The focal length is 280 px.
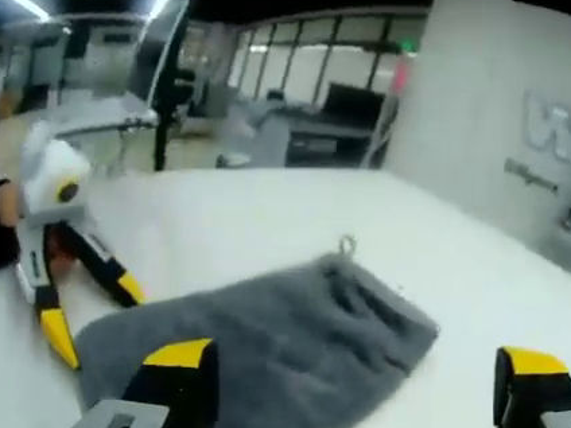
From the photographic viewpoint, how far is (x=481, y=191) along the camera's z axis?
6.837 ft

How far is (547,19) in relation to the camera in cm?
124.3

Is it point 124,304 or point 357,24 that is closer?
point 124,304

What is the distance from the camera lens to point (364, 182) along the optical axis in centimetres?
85.8

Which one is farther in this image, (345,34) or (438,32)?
(345,34)

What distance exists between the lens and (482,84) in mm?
1887

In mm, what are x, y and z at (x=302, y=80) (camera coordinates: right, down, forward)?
(196, -2253, 4452)

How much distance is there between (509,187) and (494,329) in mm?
2267

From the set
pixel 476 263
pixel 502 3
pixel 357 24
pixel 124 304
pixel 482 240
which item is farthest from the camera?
pixel 357 24

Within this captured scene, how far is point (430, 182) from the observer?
2.440 meters

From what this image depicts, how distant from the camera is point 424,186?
2.483 meters

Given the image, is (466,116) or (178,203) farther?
(466,116)

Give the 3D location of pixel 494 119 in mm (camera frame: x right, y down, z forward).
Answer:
(1757, -858, 1881)

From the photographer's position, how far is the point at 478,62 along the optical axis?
185.8 cm

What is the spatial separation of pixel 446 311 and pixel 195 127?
442.2cm

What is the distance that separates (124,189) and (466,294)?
2.143 ft

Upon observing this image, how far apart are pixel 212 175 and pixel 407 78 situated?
245.0 cm

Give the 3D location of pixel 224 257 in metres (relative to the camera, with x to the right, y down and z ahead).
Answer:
(-0.085, 0.058, 0.381)

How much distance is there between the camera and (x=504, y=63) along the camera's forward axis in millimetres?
1696

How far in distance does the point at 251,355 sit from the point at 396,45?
155.64 inches

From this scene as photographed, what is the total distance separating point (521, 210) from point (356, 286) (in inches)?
95.35

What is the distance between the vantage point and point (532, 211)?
171.9 cm

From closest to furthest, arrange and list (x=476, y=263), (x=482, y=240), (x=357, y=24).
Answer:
(x=476, y=263) < (x=482, y=240) < (x=357, y=24)
